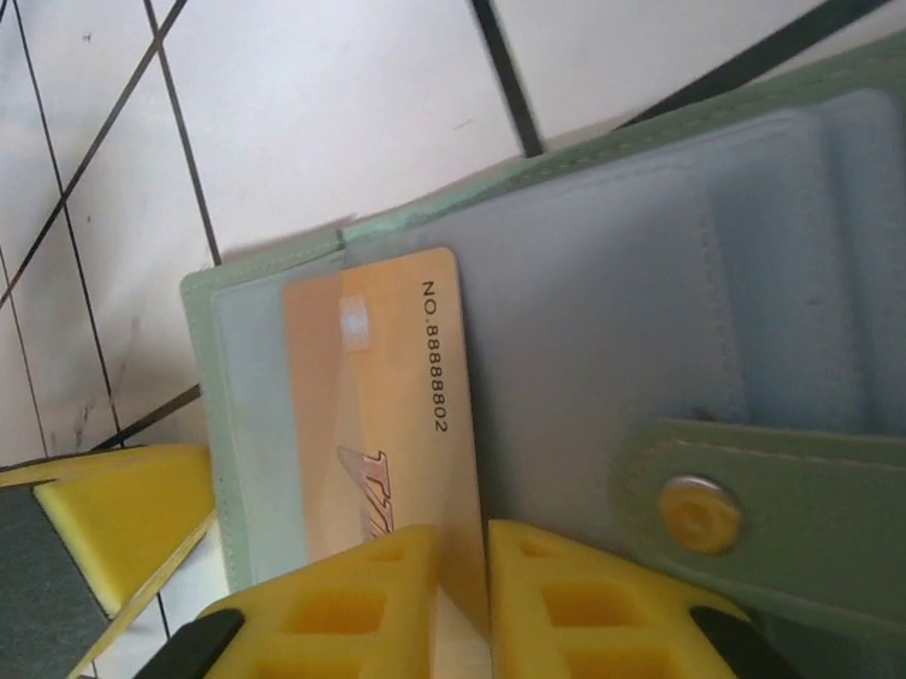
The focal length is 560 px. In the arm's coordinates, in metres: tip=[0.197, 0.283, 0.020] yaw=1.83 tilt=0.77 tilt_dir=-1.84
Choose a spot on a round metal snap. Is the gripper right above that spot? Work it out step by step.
Round metal snap: pixel (701, 512)
Spot straight below the gripper: (466, 551)
Offset right in the picture ≈ 0.037 m
Offset up in the picture ≈ 0.016 m
Picture right, in the arm's axes = (cos(yaw), sin(yaw)) = (cos(1.83), sin(1.83)) = (-0.256, 0.967)
Picture up, in the arm's axes = (-sin(yaw), cos(yaw)) = (-0.967, -0.256)
Move = offset right × picture right + offset up × picture up = 0.037 × (-0.256, 0.967) + 0.016 × (-0.967, -0.256) = (-0.025, 0.032) m
New position = tip + move = (0.197, 0.283) + (-0.025, 0.032) = (0.172, 0.315) m
Length of the move = √((-0.025)² + 0.032²) = 0.041 m
Lined up (within 0.02 m)? 0.041 ≥ 0.02, so no
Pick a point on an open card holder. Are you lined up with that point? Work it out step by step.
Open card holder: pixel (595, 340)
Spot straight below the gripper: (466, 551)
Offset right in the picture ≈ 0.021 m
Offset up in the picture ≈ 0.036 m
Picture right, in the arm's axes = (cos(yaw), sin(yaw)) = (cos(1.83), sin(1.83)) = (-0.256, 0.967)
Picture up, in the arm's axes = (-sin(yaw), cos(yaw)) = (-0.967, -0.256)
Move = offset right × picture right + offset up × picture up = 0.021 × (-0.256, 0.967) + 0.036 × (-0.967, -0.256) = (-0.040, 0.011) m
New position = tip + move = (0.197, 0.283) + (-0.040, 0.011) = (0.157, 0.294) m
Length of the move = √((-0.040)² + 0.011²) = 0.041 m
Lined up (within 0.02 m)? 0.041 ≥ 0.02, so no
